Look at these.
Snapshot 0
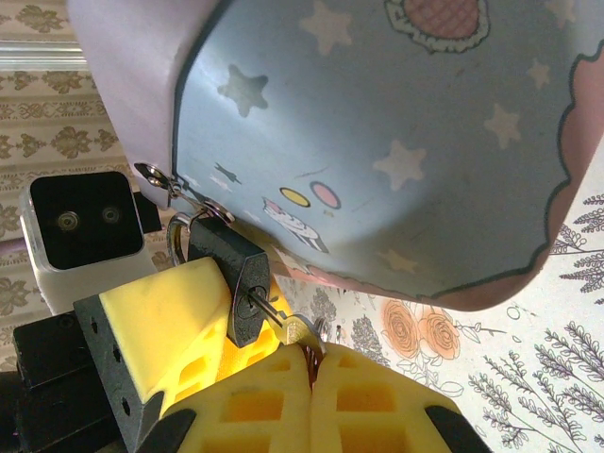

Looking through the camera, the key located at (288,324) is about 0.099 m away.
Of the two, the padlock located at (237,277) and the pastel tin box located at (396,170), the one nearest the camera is the pastel tin box.
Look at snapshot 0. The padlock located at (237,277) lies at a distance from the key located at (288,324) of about 0.019 m.
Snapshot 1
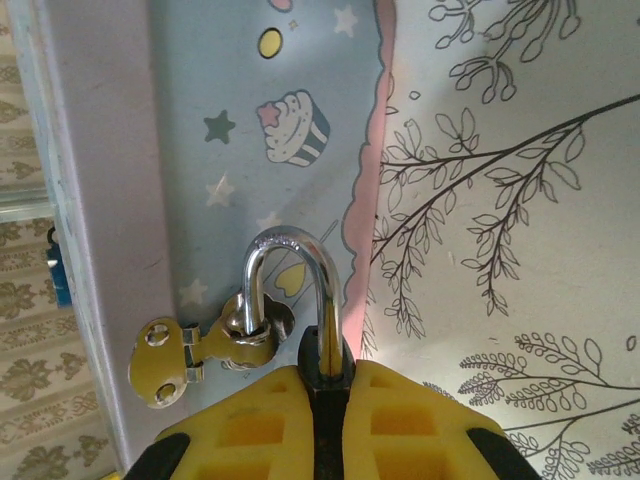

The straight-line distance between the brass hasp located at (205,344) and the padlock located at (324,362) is 0.028 m.
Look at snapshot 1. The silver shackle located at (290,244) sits 0.081 m from the camera.
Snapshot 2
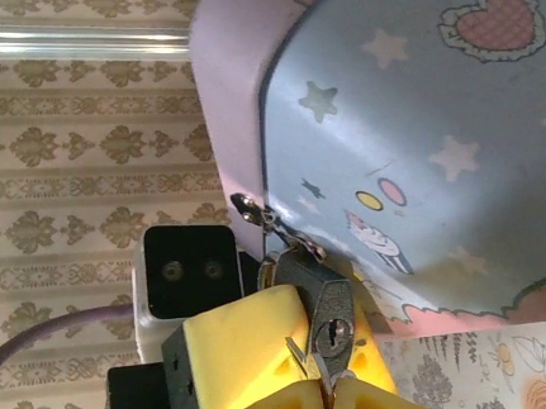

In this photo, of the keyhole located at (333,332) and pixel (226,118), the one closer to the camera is pixel (226,118).
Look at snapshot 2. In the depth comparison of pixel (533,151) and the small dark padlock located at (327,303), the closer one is pixel (533,151).
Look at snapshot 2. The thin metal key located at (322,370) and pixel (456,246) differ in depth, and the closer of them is pixel (456,246).
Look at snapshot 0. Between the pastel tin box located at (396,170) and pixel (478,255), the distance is 0.022 m.
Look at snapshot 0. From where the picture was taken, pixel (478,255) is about 0.066 m away.
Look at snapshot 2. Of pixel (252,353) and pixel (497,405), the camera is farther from pixel (497,405).
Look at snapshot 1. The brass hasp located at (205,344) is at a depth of 0.089 m.
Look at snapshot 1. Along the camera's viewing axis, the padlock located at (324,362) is 0.084 m out.
